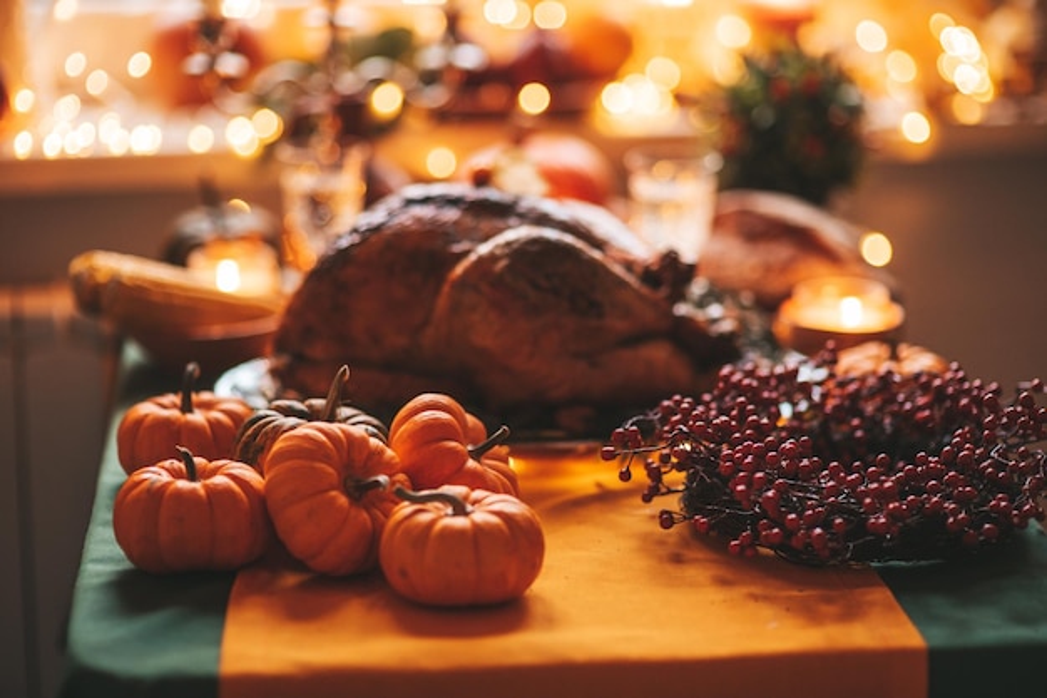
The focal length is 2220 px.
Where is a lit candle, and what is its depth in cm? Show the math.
Location: (837, 313)
Edges: (775, 320), (900, 307)
Apparent size = √((900 - 775)² + (320 - 307)²) = 126 px
Real size ≈ 10.1 cm
Distance from the camera = focal length × real size / apparent size = 2220 × 10.1 / 126 = 178.0 cm
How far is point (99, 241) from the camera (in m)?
2.450
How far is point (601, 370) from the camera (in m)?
1.572
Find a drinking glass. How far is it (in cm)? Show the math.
Location: (320, 196)
Edges: (296, 266), (340, 146)
Apparent size = √((340 - 296)² + (266 - 146)²) = 128 px
Real size ≈ 11.5 cm
Distance from the camera = focal length × real size / apparent size = 2220 × 11.5 / 128 = 199.5 cm
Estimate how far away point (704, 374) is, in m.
1.612
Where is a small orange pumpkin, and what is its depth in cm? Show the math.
Location: (462, 546)
Edges: (380, 548), (544, 548)
Apparent size = 544 - 380 = 164 px
Real size ≈ 9.7 cm
Distance from the camera = focal length × real size / apparent size = 2220 × 9.7 / 164 = 131.3 cm
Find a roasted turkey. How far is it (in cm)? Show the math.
Location: (499, 312)
Edges: (291, 298), (733, 328)
Apparent size = √((733 - 291)² + (328 - 298)²) = 443 px
Real size ≈ 31.8 cm
Distance from the camera = focal length × real size / apparent size = 2220 × 31.8 / 443 = 159.4 cm
